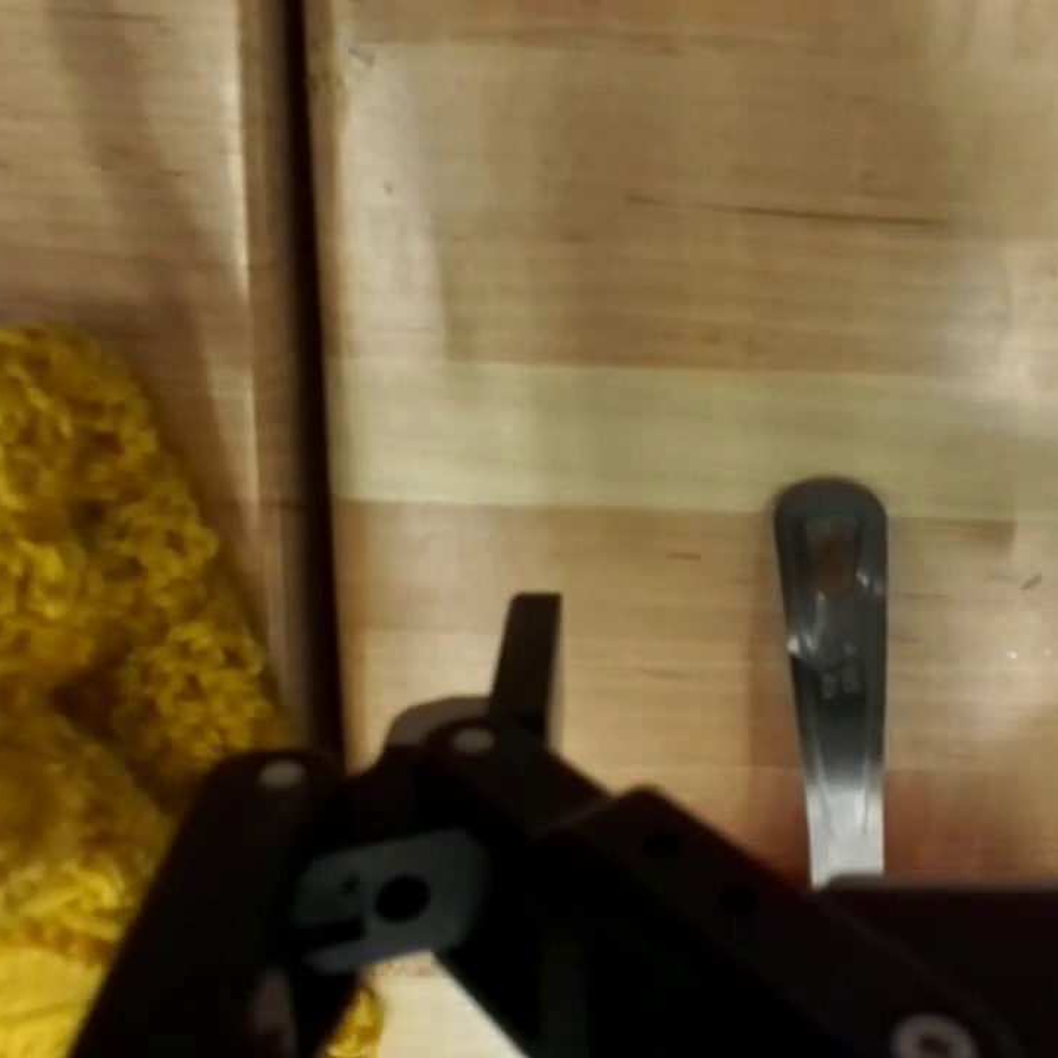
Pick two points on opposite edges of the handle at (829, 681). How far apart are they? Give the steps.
Physical size: about 1.7 cm
Opposite edges: (792, 681), (885, 681)
Size in the image = 885 - 792 = 93 px
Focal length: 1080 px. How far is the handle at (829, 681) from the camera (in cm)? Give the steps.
Distance from the camera = focal length * physical size / size in the image = 1080 * 1.7 / 93 = 19.7 cm
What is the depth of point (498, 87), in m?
0.179
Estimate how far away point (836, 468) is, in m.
0.196
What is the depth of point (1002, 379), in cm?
19.2
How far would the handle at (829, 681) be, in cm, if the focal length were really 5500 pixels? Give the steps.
Distance from the camera = focal length * physical size / size in the image = 5500 * 1.7 / 93 = 100.5 cm
